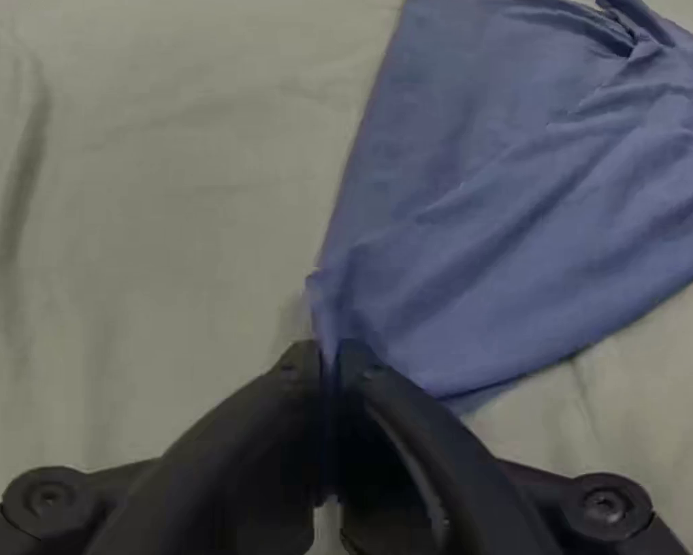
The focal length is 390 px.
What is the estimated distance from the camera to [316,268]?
14.9 centimetres

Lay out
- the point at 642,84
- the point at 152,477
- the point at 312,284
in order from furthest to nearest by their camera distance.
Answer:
the point at 642,84 > the point at 312,284 > the point at 152,477

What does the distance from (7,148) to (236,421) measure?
9.80 inches

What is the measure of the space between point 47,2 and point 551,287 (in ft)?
2.105

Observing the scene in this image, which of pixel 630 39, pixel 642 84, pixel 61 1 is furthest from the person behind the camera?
pixel 61 1

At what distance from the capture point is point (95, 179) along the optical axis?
0.170m

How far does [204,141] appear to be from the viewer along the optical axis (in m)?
0.183

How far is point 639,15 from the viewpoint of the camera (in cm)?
27.0

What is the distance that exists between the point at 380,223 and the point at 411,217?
12mm

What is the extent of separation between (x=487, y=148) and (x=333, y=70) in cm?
11.0

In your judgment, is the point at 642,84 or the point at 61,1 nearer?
the point at 642,84

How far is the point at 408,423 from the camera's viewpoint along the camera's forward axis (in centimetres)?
8.0

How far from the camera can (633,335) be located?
0.132 metres

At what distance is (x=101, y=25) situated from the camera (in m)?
0.266

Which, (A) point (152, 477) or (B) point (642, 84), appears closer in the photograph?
(A) point (152, 477)

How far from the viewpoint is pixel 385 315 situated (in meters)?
0.131

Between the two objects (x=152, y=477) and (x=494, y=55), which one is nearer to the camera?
(x=152, y=477)

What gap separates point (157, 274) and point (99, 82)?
181 millimetres

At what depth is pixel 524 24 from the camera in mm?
252

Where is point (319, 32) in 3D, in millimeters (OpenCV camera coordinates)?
(-19, -177, 242)

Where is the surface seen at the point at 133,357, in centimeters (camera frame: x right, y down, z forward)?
(-7.7, 3.3, 13.0)

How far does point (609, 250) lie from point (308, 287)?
0.409 feet

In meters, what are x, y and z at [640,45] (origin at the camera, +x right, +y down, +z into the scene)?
(0.265, -0.180, 0.233)
